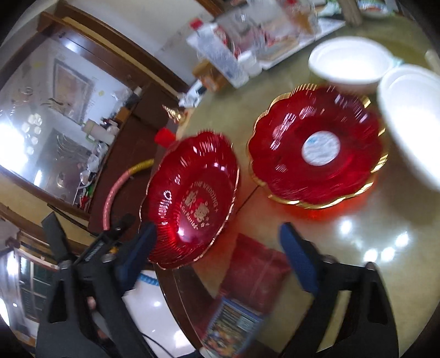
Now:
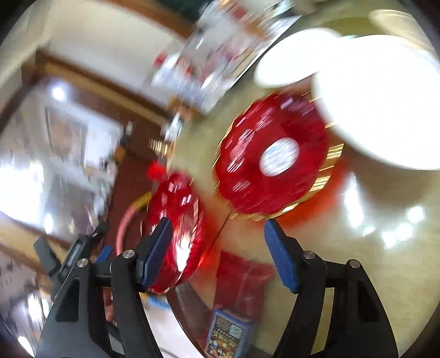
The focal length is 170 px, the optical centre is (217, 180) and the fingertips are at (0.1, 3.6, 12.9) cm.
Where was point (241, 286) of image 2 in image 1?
[260, 276]
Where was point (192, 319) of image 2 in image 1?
[189, 305]
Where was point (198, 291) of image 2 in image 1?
[200, 274]
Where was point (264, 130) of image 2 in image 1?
[309, 119]
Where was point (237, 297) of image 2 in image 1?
[253, 287]
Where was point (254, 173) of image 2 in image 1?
[291, 159]
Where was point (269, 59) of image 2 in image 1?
[321, 52]
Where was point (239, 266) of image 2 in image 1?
[259, 254]
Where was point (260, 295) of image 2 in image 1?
[277, 288]
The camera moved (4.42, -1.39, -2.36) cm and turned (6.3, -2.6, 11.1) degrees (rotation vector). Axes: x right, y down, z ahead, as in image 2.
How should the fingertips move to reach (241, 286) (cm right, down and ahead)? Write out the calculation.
Match in image 1: (260, 276)
Lens distortion: too large to triangulate
Estimated depth ~ 16.4 cm
Right of the camera ~ 2.7 cm
Down from the camera ~ 12.1 cm
From the fingertips = (right, down, depth) - fingertips = (2.7, 12.1, 16.4) - (0.1, 3.6, 12.9) = (2.6, 8.5, 3.5) cm
Between the fingers? no
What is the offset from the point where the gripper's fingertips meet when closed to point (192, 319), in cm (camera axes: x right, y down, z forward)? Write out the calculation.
Match in image 1: (189, 305)
Lens distortion: too large to triangulate
Estimated depth ~ 19.9 cm
Right of the camera ~ -4.0 cm
Down from the camera ~ 22.0 cm
From the fingertips = (right, down, depth) - fingertips = (-4.0, 22.0, 19.9) - (0.1, 3.6, 12.9) = (-4.1, 18.4, 7.0) cm
Between the fingers? no
